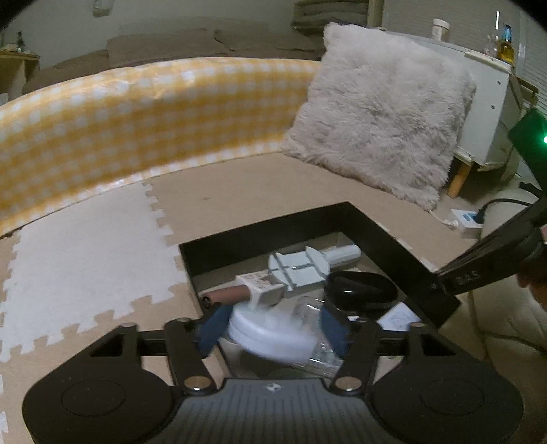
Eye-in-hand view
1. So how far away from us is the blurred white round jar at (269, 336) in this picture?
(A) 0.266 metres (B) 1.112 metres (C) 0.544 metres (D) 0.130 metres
D
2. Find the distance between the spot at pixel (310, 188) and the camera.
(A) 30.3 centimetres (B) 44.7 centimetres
B
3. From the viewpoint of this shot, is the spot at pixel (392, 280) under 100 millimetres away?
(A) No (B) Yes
A
